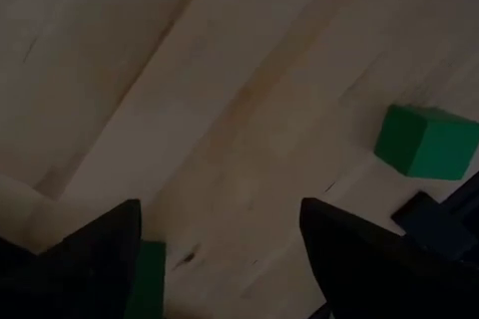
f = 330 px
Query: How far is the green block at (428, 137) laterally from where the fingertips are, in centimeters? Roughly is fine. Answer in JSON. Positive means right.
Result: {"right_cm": 10}
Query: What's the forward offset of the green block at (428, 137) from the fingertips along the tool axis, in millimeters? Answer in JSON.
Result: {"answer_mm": 50}
